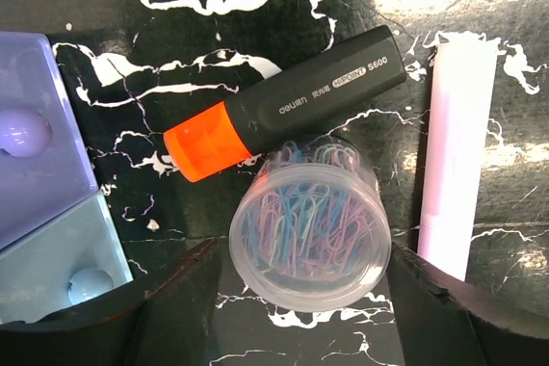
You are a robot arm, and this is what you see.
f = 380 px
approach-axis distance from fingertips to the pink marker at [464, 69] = 46 mm
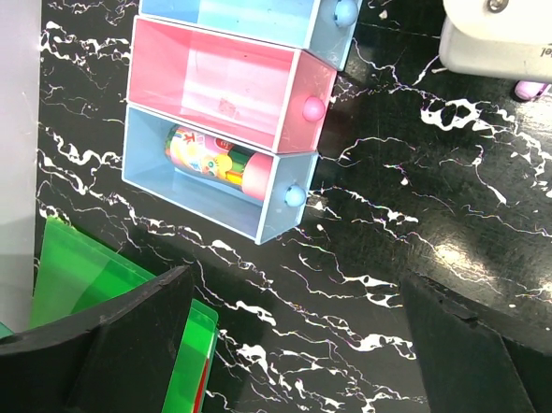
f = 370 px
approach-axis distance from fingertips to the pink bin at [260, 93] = 242 mm
